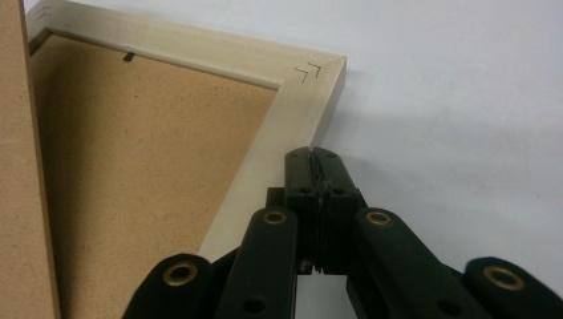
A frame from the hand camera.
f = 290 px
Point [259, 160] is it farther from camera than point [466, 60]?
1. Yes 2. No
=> 2
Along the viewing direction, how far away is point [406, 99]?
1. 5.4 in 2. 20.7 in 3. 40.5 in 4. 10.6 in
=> 1
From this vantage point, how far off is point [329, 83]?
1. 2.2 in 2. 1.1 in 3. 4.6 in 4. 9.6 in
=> 3
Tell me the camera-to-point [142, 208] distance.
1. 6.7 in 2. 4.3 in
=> 2
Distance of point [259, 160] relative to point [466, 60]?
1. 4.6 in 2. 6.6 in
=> 1
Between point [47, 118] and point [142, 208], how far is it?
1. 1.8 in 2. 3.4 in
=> 2
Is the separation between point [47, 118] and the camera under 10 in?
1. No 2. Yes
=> 2
